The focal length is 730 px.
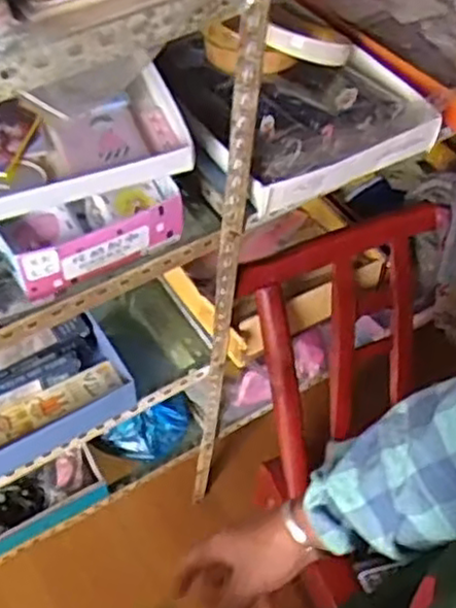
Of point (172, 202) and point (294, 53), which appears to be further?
point (294, 53)

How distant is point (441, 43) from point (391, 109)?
0.727ft

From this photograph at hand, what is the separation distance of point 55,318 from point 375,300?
1.539ft

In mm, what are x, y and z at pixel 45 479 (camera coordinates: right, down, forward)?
(-278, 268, 1103)

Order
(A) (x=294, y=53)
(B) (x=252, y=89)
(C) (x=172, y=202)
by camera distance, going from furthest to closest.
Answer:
(A) (x=294, y=53)
(C) (x=172, y=202)
(B) (x=252, y=89)

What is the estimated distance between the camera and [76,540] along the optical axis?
1.316 metres

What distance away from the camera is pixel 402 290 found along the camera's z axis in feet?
3.501

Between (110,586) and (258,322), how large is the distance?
66.3 cm

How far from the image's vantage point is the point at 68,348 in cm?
93.4

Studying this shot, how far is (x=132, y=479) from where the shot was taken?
1150mm

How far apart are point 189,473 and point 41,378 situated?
537 millimetres

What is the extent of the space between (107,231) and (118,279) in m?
0.054

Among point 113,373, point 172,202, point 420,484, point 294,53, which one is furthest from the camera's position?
point 113,373

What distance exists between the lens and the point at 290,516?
550 millimetres

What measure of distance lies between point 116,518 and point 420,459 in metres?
0.976

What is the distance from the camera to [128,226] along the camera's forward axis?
0.714 meters

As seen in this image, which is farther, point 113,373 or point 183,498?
point 183,498

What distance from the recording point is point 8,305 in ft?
3.155

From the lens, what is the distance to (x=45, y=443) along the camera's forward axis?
0.884 meters

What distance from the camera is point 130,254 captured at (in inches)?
29.52

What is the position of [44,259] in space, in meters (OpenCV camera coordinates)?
(-0.173, -0.042, 0.687)

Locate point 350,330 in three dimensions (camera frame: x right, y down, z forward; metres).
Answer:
(0.175, 0.038, 1.049)

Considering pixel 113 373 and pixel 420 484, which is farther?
pixel 113 373
